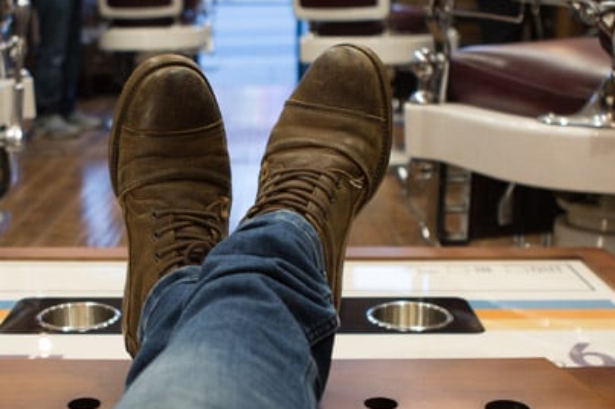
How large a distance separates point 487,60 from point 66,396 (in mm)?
1161

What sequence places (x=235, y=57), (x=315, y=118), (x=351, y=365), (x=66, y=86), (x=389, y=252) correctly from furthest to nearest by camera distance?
(x=235, y=57) → (x=66, y=86) → (x=389, y=252) → (x=315, y=118) → (x=351, y=365)

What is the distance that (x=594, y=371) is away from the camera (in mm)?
1045

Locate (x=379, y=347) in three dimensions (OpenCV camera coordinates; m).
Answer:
(0.08, 0.16, 1.13)

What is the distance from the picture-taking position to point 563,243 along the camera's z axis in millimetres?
1899

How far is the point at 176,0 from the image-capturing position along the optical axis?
4.78 metres

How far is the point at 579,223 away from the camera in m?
1.83

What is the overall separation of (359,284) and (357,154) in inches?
11.6

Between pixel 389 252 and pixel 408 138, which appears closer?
pixel 389 252

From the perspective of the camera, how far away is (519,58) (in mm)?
1776

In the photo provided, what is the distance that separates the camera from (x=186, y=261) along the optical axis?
3.18 feet

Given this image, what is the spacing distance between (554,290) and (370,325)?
12.1 inches

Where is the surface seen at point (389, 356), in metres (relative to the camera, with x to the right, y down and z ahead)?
(0.09, 0.17, 1.09)

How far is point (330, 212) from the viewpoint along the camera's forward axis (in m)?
1.04

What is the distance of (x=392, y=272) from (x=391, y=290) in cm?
9

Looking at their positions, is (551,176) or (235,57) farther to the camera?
(235,57)

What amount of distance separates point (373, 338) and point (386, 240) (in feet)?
5.50

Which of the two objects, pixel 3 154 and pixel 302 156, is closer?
pixel 302 156

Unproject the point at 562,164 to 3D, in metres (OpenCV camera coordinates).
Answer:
(0.41, -0.06, 1.61)

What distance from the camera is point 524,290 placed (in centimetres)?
138

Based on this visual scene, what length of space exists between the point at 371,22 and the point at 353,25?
95 millimetres

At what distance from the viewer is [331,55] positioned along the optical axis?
1.24 m

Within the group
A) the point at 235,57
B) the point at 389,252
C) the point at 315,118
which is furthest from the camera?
the point at 235,57
